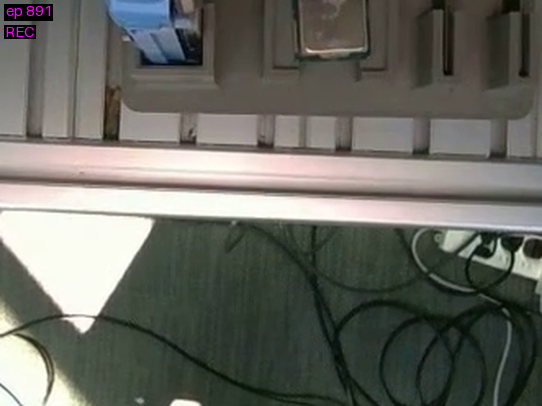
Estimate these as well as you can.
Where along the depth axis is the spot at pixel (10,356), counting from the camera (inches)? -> 45.1 inches
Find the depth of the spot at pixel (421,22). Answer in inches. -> 12.4 inches
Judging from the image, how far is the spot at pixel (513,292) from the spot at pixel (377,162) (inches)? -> 38.4 inches
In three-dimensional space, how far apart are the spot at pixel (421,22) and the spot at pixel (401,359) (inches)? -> 38.6 inches
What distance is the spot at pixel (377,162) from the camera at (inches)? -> 13.3 inches
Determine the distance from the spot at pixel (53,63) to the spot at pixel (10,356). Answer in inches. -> 38.0 inches
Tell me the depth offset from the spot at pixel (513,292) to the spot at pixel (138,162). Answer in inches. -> -35.2 inches
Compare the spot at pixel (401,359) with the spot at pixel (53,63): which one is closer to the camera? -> the spot at pixel (53,63)
